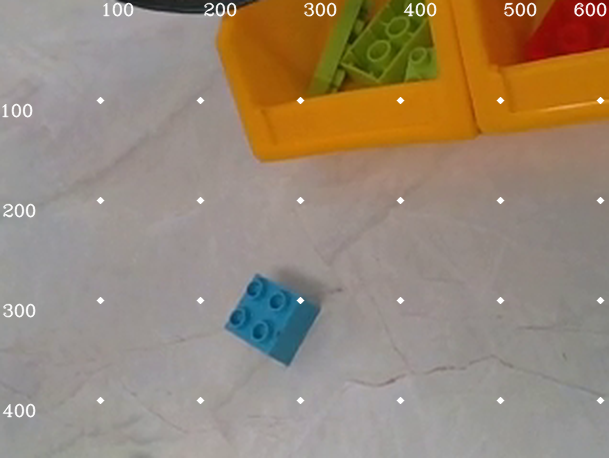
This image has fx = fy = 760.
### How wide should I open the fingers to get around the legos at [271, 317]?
3.6 cm

